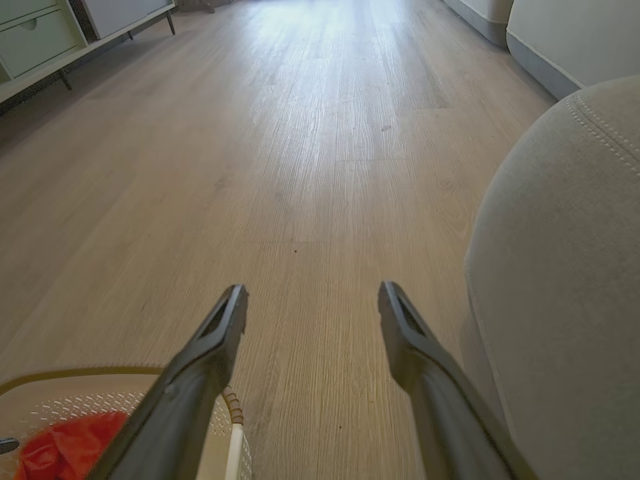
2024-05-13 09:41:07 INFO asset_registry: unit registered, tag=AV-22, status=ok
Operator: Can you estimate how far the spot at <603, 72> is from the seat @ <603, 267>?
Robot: 32.9 inches
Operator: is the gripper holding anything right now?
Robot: no, nothing between its fingers
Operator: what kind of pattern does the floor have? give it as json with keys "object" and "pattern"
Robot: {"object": "floor", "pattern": "wood grain"}
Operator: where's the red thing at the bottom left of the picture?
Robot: it's inside the cream basket on the floor.
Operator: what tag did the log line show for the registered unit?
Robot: the tag in the log line is AV-22.
